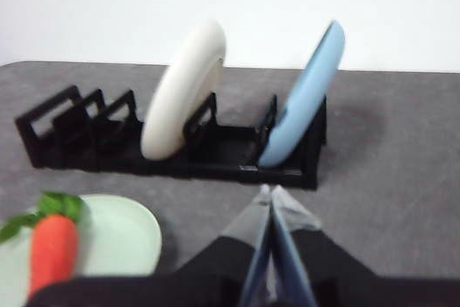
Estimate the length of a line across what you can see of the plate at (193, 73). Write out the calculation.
Real span: about 17.9 cm
Opposite edges: (145, 157), (221, 27)
Span in pixels = sqrt((221 - 145)^2 + (157 - 27)^2) = 151 px
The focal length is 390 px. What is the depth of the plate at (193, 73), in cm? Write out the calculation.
Depth = focal length * real span / span in pixels = 390 * 17.9 / 151 = 46.2 cm
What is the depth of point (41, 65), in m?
0.94
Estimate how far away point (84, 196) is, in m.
0.45
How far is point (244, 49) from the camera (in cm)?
83.0
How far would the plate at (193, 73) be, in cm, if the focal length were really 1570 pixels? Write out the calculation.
Depth = focal length * real span / span in pixels = 1570 * 17.9 / 151 = 186.1 cm
